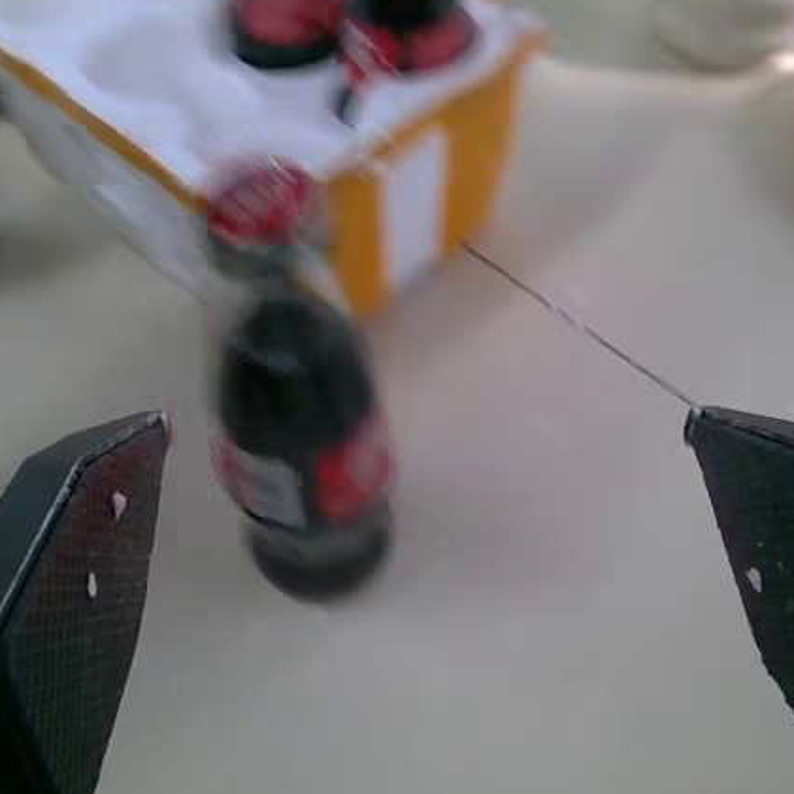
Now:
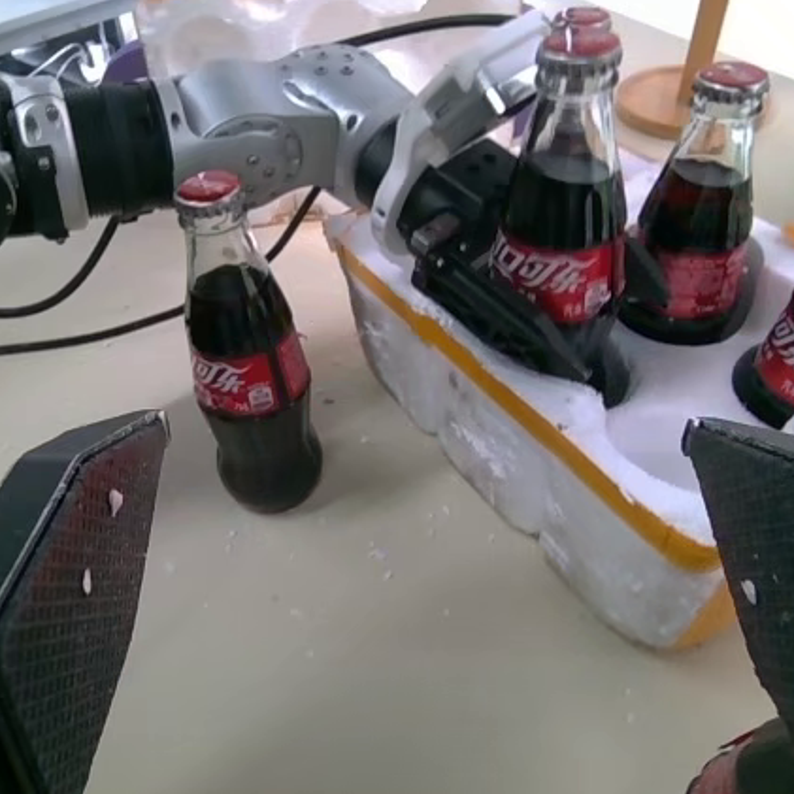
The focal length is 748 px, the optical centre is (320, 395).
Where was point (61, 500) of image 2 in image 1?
on the gripper
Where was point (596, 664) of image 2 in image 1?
hidden
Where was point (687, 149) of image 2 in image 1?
out of view
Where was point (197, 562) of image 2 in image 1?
out of view
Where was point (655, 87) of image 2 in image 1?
out of view
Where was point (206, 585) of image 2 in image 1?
out of view
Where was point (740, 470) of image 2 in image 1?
on the gripper
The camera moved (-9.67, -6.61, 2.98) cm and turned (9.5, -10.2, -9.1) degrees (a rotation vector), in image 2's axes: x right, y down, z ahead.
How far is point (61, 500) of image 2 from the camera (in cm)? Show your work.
In image 1: it moves with the camera, so can't triangulate
Estimated depth ≈ 7.1 cm
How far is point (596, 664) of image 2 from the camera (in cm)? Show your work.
In image 1: hidden, so can't triangulate
Estimated depth ≈ 32.0 cm
